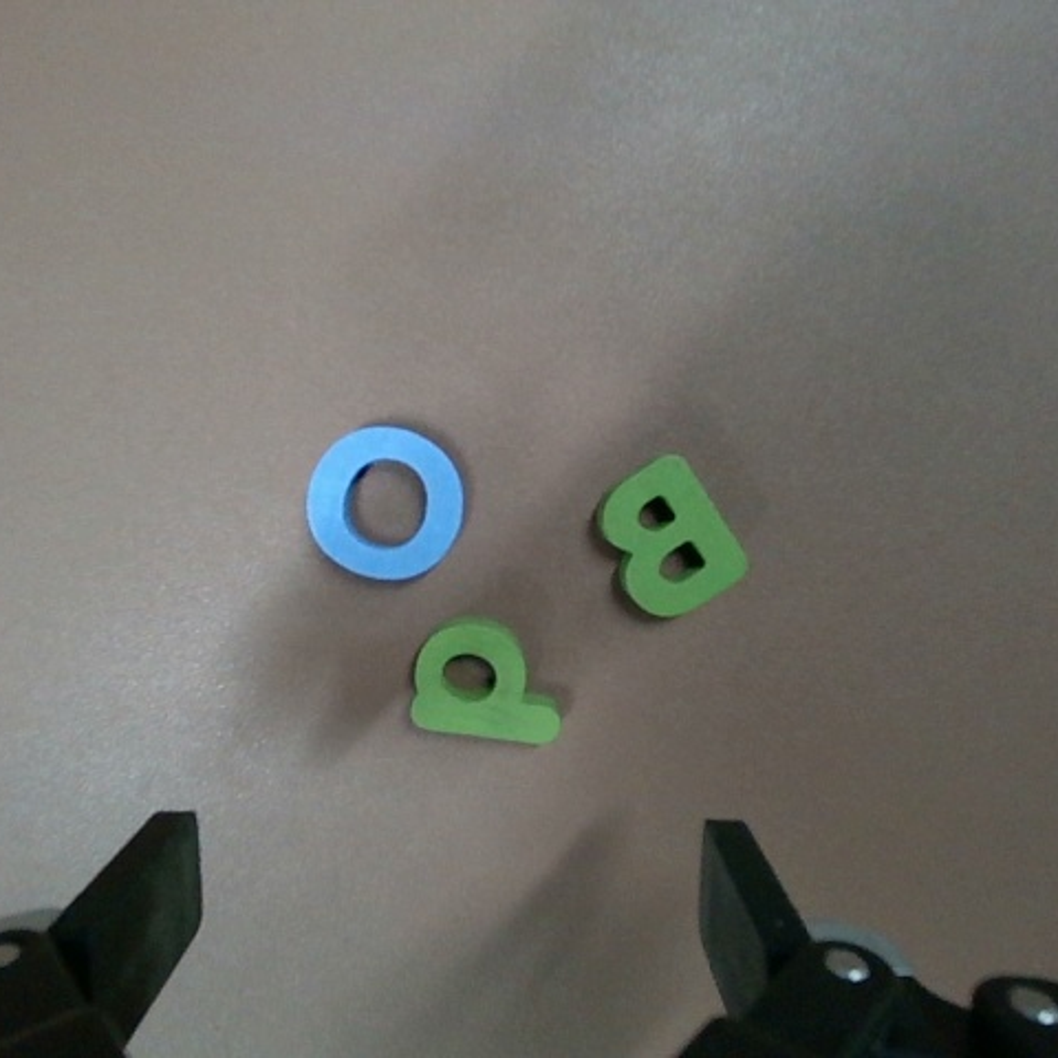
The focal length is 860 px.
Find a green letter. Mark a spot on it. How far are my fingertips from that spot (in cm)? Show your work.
Where the fingertips would meet: pixel (451, 861), depth ≈ 16.4 cm
Green letter: pixel (686, 527), depth ≈ 17.9 cm
Forward = object depth - fingertip depth = 17.9 - 16.4 = 1.5 cm
Right of the fingertips ≈ 4.8 cm
Down from the fingertips ≈ -6.4 cm
Straight-line distance = √(forward² + right² + down²) = √(1.5² + 4.8² + (-6.4)²) = 8.1 cm
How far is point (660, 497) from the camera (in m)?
0.179
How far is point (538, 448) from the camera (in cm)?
18.6
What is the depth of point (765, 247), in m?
0.182
